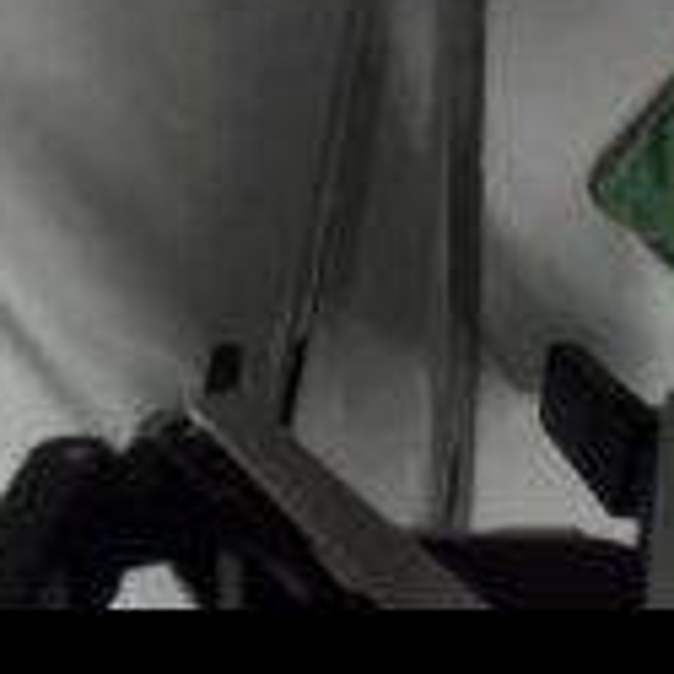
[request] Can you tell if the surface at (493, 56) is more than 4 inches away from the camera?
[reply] yes
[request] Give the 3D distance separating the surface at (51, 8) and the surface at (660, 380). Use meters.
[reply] approximately 0.179 meters
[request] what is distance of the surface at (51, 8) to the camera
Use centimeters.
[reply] approximately 13.4 centimeters
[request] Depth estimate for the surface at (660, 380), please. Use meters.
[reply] approximately 0.186 meters
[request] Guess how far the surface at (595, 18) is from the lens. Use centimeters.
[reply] approximately 14.7 centimeters
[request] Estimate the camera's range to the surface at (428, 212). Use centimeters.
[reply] approximately 16.1 centimeters
